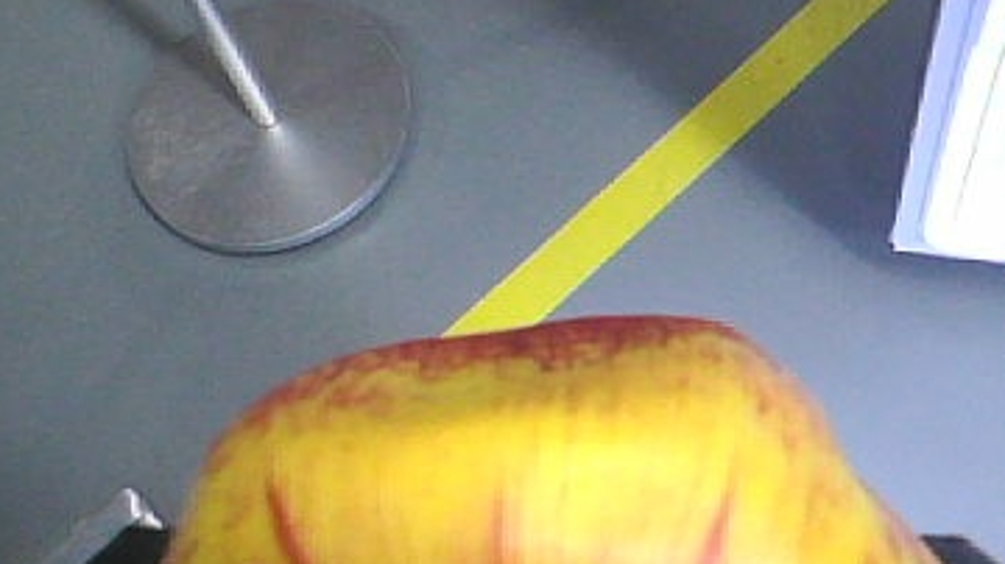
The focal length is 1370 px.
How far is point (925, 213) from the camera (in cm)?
105.8
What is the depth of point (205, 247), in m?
1.300
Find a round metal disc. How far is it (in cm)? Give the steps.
Pixel: (235, 185)
Opposite edges: (146, 200), (399, 57)
Size in pixels = sqrt((399 - 146)**2 + (200 - 57)**2) = 291 px
Physical size ~ 27.8 cm
Distance = focal length * physical size / size in pixels = 1370 * 27.8 / 291 = 130.9 cm
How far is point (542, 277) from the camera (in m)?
1.247
